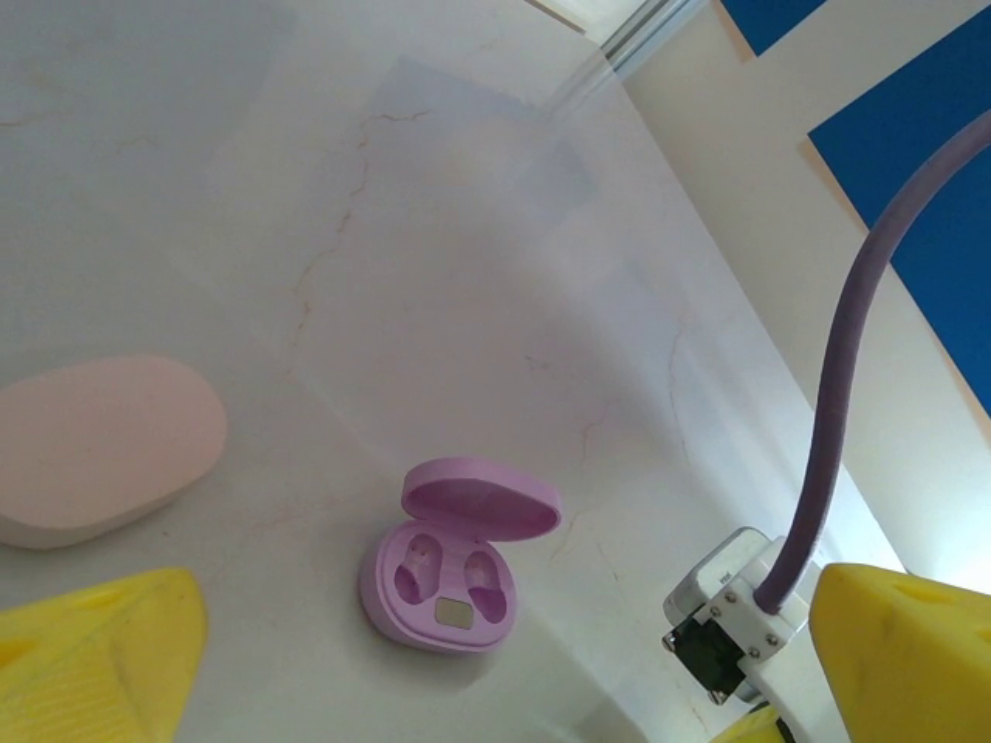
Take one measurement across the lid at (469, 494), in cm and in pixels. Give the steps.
Actual span ≈ 5.5 cm
Endpoints: (405, 477), (559, 520)
Apparent span = √((559 - 405)² + (520 - 477)²) = 160 px
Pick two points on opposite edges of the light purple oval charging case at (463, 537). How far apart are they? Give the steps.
Actual span ≈ 6.3 cm
Endpoints: (413, 646), (497, 465)
Apparent span = √((497 - 413)² + (646 - 465)²) = 200 px
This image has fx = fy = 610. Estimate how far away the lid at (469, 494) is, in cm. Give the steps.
Distance from the camera = focal length · actual span / apparent span = 610 · 5.5 / 160 = 21.0 cm
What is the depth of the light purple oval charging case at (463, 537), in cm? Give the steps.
Distance from the camera = focal length · actual span / apparent span = 610 · 6.3 / 200 = 19.2 cm
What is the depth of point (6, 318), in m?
0.168
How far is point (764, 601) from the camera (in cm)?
17.8
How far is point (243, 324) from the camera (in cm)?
22.0
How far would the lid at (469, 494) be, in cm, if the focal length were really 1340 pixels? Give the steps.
Distance from the camera = focal length · actual span / apparent span = 1340 · 5.5 / 160 = 46.1 cm
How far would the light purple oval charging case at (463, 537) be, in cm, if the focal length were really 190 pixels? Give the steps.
Distance from the camera = focal length · actual span / apparent span = 190 · 6.3 / 200 = 6.0 cm
